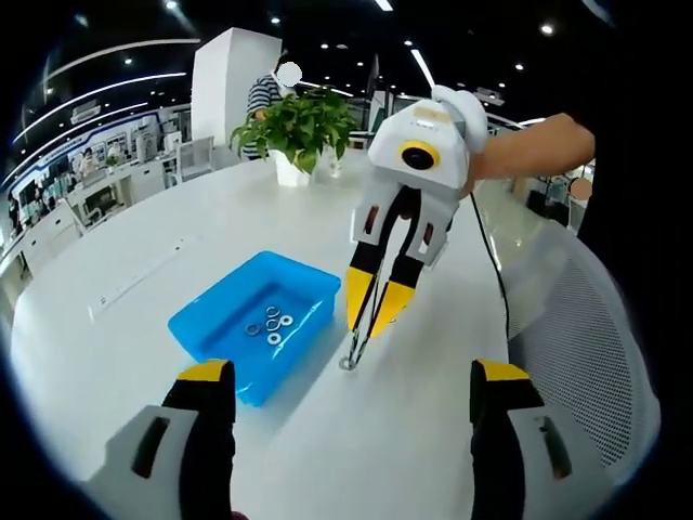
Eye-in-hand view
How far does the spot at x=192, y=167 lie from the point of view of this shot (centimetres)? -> 185.5
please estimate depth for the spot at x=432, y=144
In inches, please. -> 4.9
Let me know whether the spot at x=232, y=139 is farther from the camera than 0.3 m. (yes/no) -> Yes
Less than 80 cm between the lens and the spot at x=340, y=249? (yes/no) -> Yes
